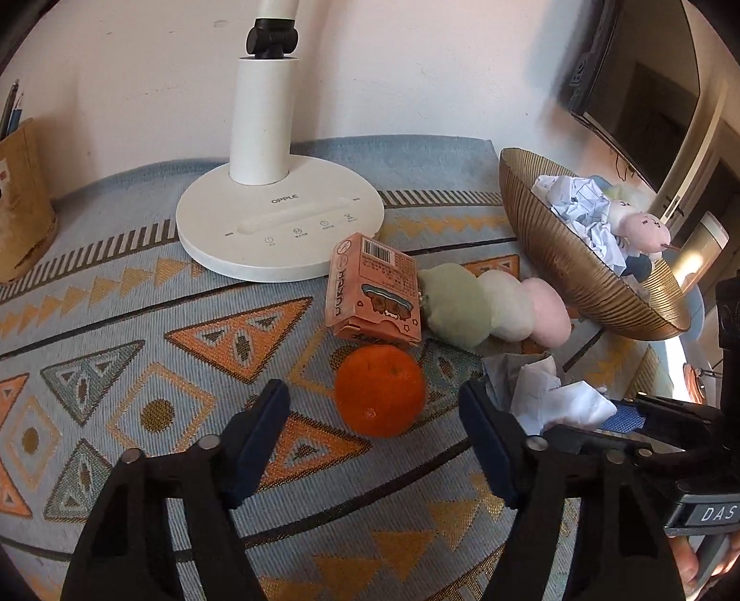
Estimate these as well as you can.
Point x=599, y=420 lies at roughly 0.091 m from the camera.
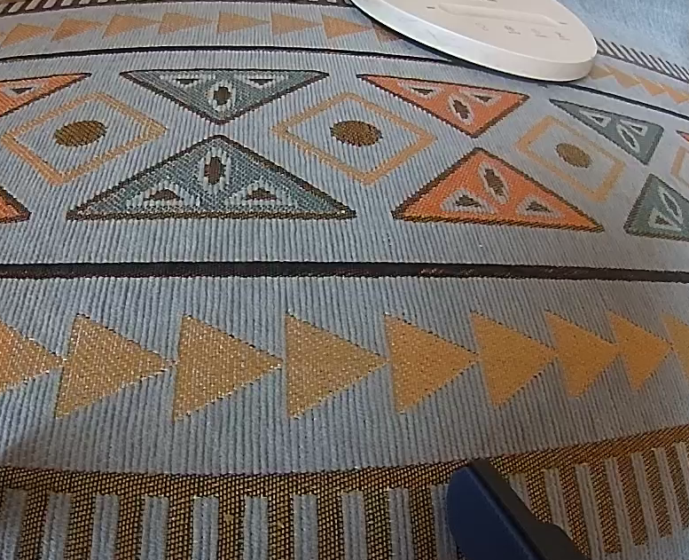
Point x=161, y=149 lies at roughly 0.170 m from the camera.
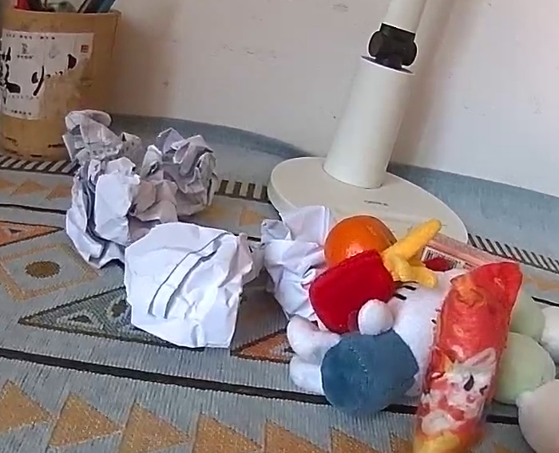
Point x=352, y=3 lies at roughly 0.394 m from the camera.
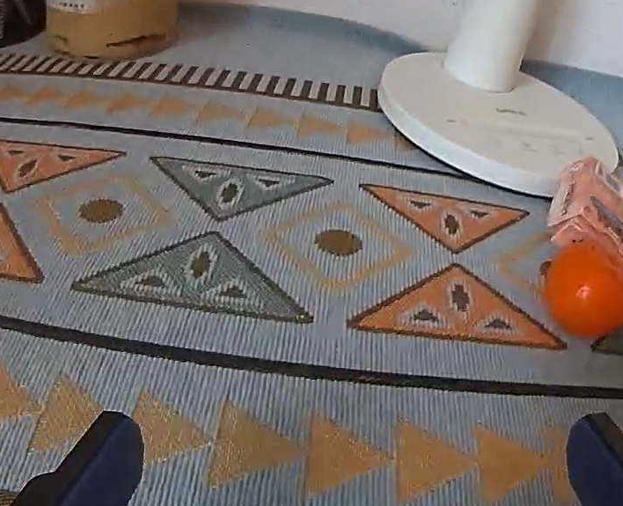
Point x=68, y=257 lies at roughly 0.189 m from the camera.
